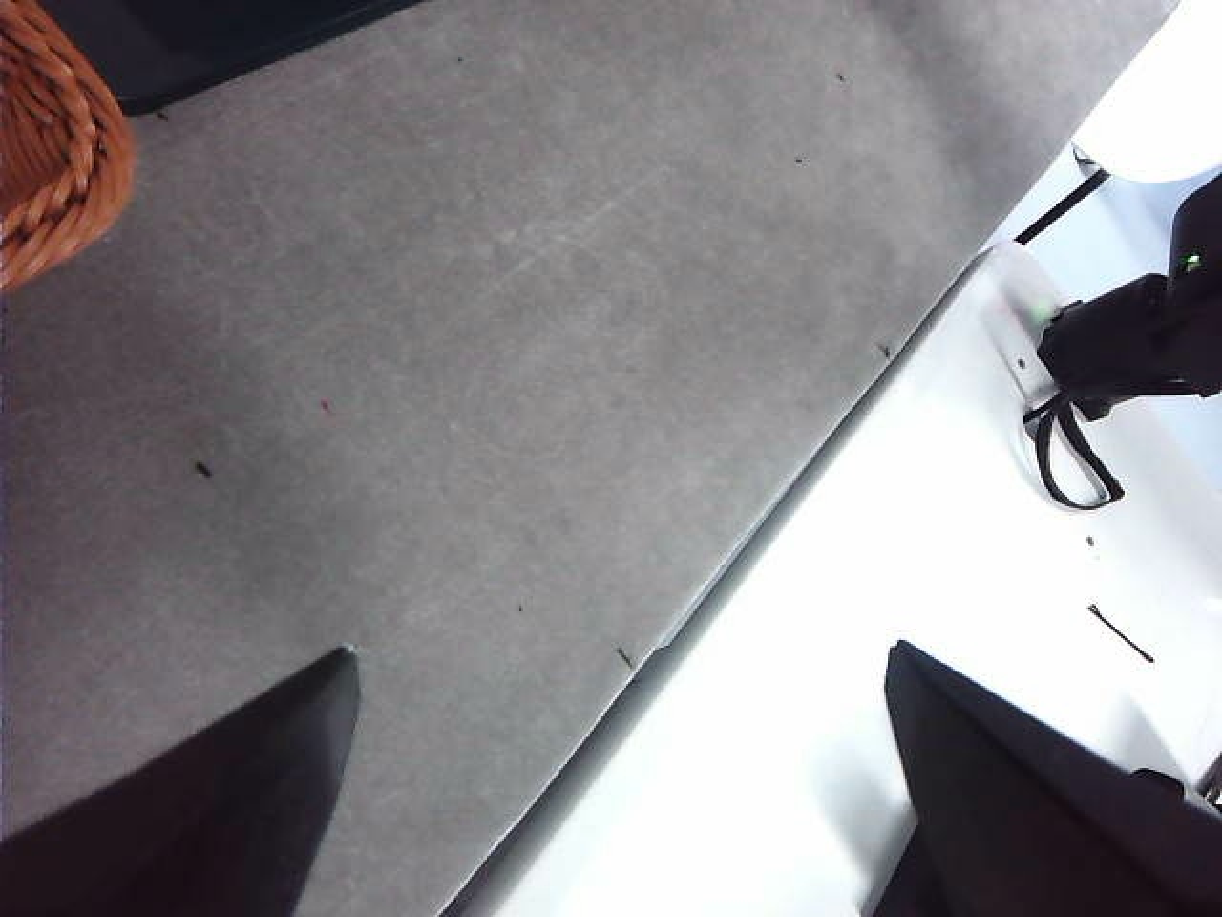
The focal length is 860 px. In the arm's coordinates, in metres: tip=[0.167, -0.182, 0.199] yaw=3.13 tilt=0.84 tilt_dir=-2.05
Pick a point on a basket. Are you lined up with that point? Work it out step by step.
Basket: pixel (48, 144)
Going straight down, the gripper lands at: (376, 741)
Gap right in the picture: about -0.109 m
Gap up in the picture: about 0.139 m
Picture right, in the arm's axes = (cos(yaw), sin(yaw)) = (cos(3.13), sin(3.13)) = (-1.000, 0.012)
Picture up, in the arm's axes = (-sin(yaw), cos(yaw)) = (-0.012, -1.000)
Move = gap right * picture right + gap up * picture up = -0.109 * (-1.000, 0.012) + 0.139 * (-0.012, -1.000) = (0.107, -0.140) m
Target = tip + move = (0.167, -0.182) + (0.107, -0.140) = (0.274, -0.322) m
Length of the move = sqrt(0.107^2 + (-0.140)^2) = 0.176 m
Lined up (within 0.02 m)? 0.176 >= 0.02, so no
